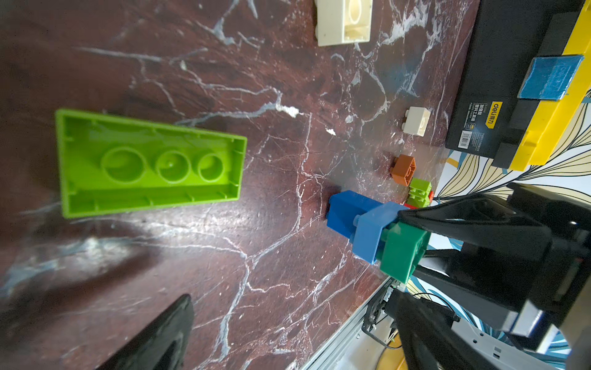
1. What's the distance from my viewpoint to the spot at (x=477, y=297)?
(1) 8.7 inches
(2) 5.8 inches
2
2. how much behind the spot at (x=362, y=100) is the spot at (x=506, y=53)
(1) 12.4 inches
(2) 2.7 inches
(3) 4.5 inches
(4) 7.4 inches
4
3. Distance of the spot at (x=170, y=277) relative to the spot at (x=362, y=100)?
(1) 7.9 inches
(2) 11.6 inches
(3) 17.0 inches
(4) 25.1 inches
1
